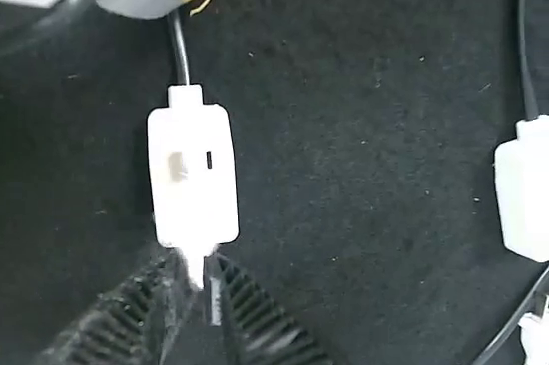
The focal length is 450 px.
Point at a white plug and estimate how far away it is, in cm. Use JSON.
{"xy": [192, 181], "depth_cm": 14.5}
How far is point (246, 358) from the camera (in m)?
0.093
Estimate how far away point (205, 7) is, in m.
0.157
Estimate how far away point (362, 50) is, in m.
0.168
